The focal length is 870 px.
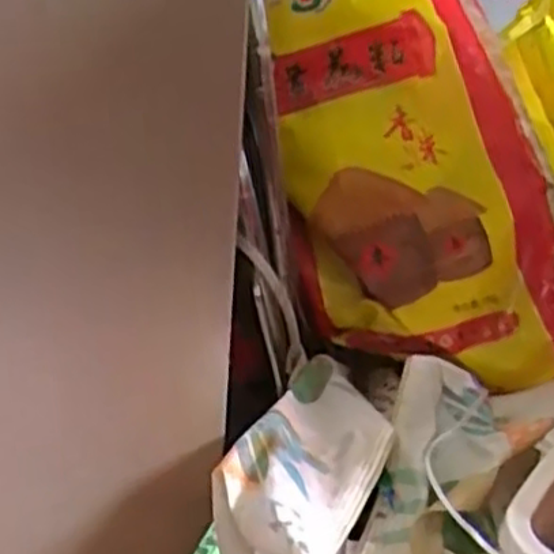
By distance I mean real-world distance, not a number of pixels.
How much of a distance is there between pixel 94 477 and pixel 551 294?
428mm

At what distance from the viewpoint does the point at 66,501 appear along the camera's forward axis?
67.7cm

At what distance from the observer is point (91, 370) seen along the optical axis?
2.074 ft

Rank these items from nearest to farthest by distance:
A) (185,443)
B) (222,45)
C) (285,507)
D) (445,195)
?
(222,45), (285,507), (185,443), (445,195)

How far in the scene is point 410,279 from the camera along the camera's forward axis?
2.556 ft

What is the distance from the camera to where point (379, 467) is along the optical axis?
26.99 inches

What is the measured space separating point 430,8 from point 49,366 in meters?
0.498

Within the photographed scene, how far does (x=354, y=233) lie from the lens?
2.670 ft

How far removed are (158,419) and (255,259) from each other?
16.1 cm

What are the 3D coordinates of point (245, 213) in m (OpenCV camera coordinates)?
(-0.027, -0.055, 0.745)

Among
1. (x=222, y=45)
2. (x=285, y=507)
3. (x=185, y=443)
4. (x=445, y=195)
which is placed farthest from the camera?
(x=445, y=195)

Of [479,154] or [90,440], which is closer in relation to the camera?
[90,440]

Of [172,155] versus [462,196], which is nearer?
[172,155]

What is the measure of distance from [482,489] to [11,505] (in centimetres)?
36.1

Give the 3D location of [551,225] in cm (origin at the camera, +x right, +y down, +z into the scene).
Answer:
(26.0, -4.9, 80.9)

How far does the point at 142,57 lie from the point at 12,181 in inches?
4.32

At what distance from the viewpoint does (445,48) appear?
83.6 centimetres

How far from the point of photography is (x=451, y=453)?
0.715m

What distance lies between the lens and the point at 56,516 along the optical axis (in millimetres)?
682

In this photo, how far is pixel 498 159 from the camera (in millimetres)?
831

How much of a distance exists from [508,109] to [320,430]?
36.2 centimetres

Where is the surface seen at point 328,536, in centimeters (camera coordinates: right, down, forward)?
(3.7, 18.5, 61.4)

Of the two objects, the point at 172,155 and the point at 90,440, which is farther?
the point at 90,440
